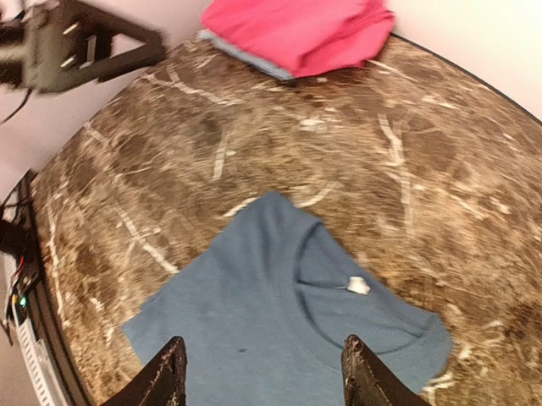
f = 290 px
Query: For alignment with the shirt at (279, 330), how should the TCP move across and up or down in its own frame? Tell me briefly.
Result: Move the gripper 1.4 cm right and 12.0 cm down.
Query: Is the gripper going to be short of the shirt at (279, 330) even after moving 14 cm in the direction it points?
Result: nope
